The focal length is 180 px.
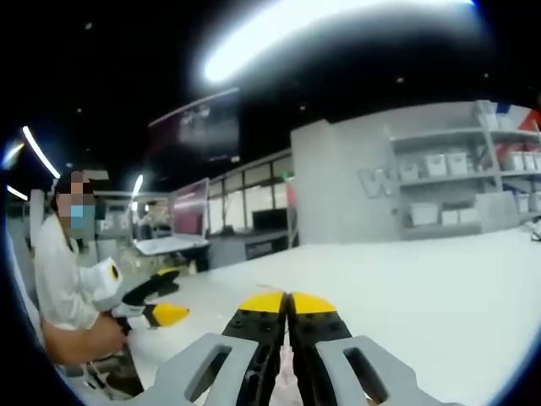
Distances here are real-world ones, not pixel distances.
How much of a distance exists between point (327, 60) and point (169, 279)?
2582 mm

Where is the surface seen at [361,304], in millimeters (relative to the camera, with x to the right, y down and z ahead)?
(174, 210, 328)

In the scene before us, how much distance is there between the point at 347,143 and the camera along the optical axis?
2785mm

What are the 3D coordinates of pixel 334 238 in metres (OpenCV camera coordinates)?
(0.838, 0.482, 2.791)

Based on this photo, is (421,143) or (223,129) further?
(421,143)

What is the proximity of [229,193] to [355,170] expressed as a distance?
138.80 inches

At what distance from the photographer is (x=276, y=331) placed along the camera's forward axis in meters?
0.065

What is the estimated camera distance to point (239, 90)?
63.8cm

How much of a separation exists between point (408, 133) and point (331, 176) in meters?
1.576

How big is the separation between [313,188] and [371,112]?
68.23 inches

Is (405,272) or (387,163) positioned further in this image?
(387,163)

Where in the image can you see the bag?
(288, 377)

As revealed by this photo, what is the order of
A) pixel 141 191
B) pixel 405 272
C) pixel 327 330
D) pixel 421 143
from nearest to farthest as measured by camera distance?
pixel 327 330 → pixel 405 272 → pixel 421 143 → pixel 141 191

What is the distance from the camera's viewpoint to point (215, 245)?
258.7cm

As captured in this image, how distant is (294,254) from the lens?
0.991 metres

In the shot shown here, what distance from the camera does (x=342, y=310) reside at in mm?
315

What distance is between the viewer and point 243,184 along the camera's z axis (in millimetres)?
4698

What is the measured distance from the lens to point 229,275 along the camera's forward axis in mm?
623
